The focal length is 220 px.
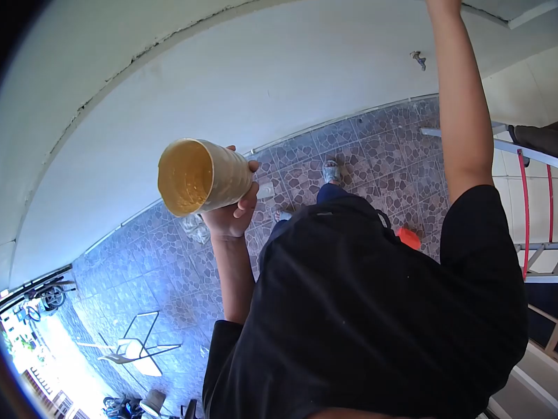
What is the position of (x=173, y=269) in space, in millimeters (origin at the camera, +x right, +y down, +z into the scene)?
(-875, 486, 1566)

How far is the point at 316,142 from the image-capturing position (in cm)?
136.8

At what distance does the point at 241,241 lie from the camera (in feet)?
1.265

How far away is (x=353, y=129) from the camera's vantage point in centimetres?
134.3

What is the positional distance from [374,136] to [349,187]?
413 mm

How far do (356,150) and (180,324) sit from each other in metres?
2.057

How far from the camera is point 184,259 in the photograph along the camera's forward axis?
1.540 m

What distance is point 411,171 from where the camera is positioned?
1.328m

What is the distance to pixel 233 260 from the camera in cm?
37.5

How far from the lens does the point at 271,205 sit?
4.707 feet

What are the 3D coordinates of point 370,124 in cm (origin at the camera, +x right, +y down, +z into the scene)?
(62.9, -60.3, 132.9)

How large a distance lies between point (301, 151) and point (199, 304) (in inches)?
56.21

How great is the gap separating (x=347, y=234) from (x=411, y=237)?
4.577 ft

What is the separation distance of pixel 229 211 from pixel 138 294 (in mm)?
1999

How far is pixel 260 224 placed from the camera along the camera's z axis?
1472mm

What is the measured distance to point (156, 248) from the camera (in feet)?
5.091

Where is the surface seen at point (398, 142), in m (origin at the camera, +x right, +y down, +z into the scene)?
(0.848, -0.488, 1.324)
